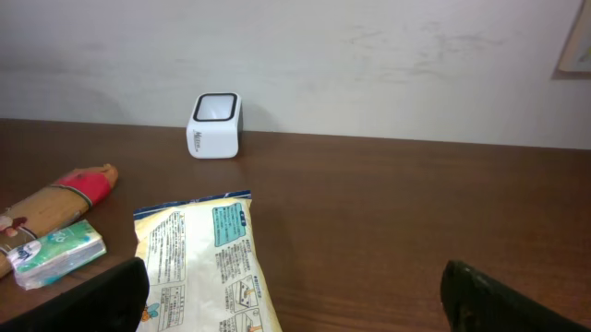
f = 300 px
<question>how far r the fingers from the snack bag @ (208, 296)</question>
<answer>7.5in</answer>
<question>From the tips of the fingers, how far is it to the packet @ (42, 259)?</question>
<answer>12.5in</answer>
